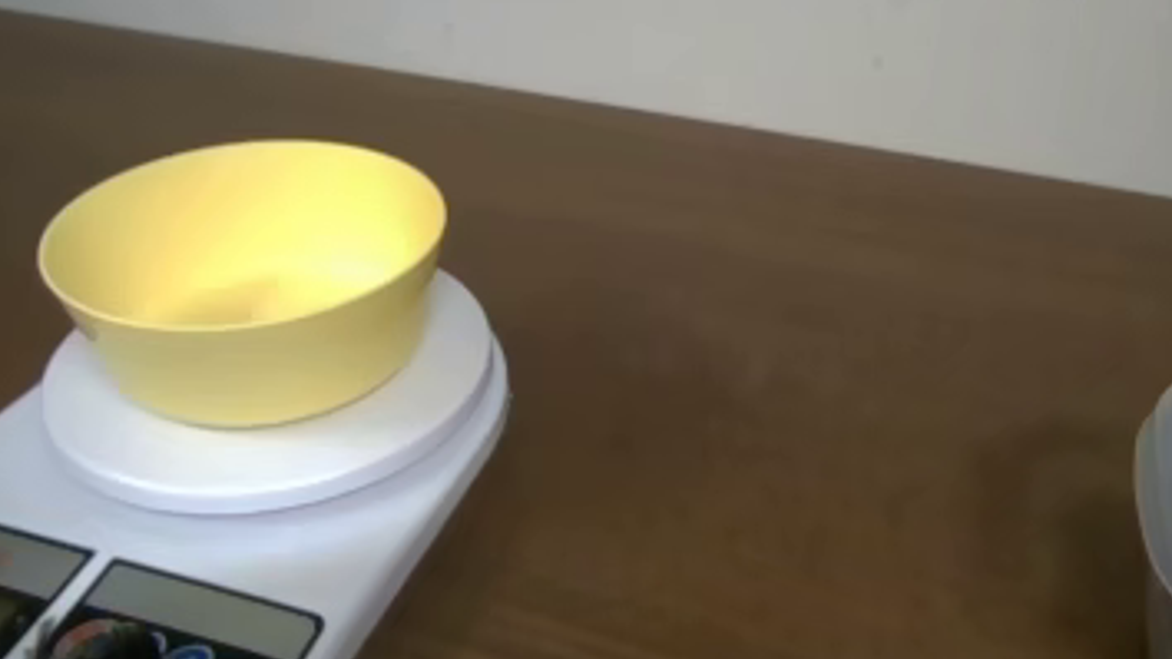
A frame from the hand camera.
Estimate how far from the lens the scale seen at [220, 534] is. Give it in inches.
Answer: 12.1 in.
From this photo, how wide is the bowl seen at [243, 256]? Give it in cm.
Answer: 10.8 cm.
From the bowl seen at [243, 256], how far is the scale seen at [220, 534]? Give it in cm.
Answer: 11.7 cm.
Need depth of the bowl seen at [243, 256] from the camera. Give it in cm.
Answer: 38.5 cm.
